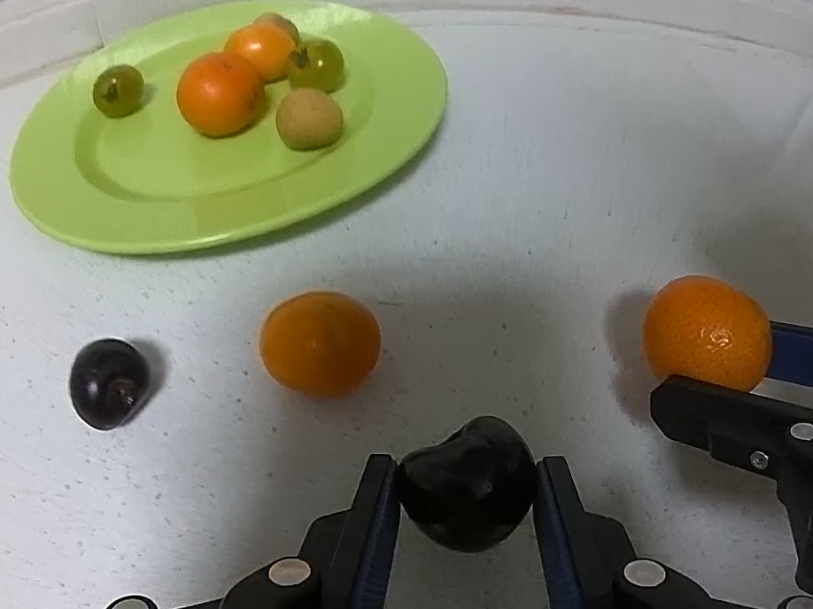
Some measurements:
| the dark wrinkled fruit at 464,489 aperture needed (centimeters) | 2.9 |
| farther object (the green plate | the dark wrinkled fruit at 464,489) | green plate |
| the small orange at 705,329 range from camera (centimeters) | 14.5 |
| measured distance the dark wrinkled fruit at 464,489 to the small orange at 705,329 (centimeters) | 8.4 |
